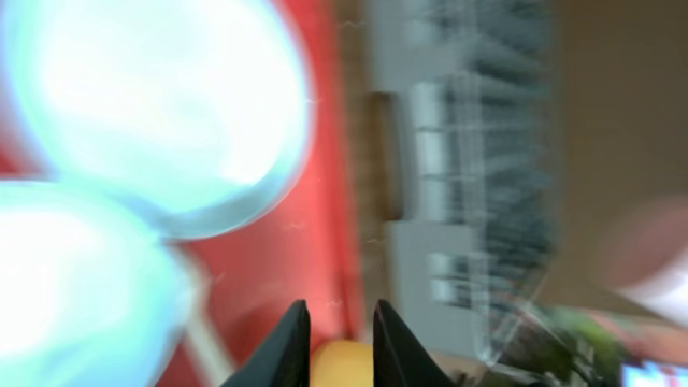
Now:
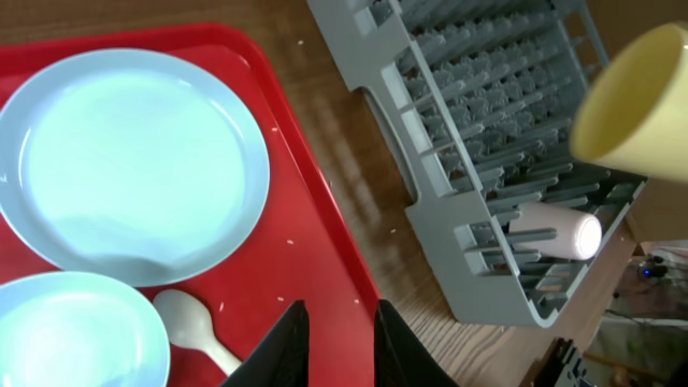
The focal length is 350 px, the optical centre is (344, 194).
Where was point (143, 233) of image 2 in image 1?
[155, 169]
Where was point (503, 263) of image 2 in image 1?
[467, 298]
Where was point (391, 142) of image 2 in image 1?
[397, 155]
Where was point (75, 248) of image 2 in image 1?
[70, 161]
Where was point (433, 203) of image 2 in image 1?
[422, 225]
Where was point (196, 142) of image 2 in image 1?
[238, 84]
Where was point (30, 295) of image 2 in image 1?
[4, 207]
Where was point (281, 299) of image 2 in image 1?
[271, 284]
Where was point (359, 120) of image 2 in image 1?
[376, 123]
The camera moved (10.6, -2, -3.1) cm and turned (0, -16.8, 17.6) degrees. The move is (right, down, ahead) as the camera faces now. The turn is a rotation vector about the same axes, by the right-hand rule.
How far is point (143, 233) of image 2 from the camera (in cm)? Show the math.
In image 1: (155, 169)
Lens distortion: small
Corrected for the turn = (155, 169) rotated by (0, 16.8, -17.6) degrees = (272, 209)
Disparity in x = 272 - 143 = 129 px
Pixels from centre = 272 - 344 = -72 px
Depth = (focal length · move right - pixels from centre · move ahead) / disparity = (350 · 10.6 - (-72) · (-3.1)) / 129 = (3710 - 223.2) / 129 = 3486.8 / 129 = 27.0 cm
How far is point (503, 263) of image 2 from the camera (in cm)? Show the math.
In image 1: (467, 298)
Lens distortion: small
Corrected for the turn = (467, 298) rotated by (0, 16.8, -17.6) degrees = (631, 250)
Disparity in x = 631 - 503 = 128 px
Pixels from centre = 631 - 344 = 287 px
Depth = (focal length · move right - pixels from centre · move ahead) / disparity = (350 · 10.6 - 287 · (-3.1)) / 128 = (3710 - (-889.7)) / 128 = 4599.7 / 128 = 35.9 cm
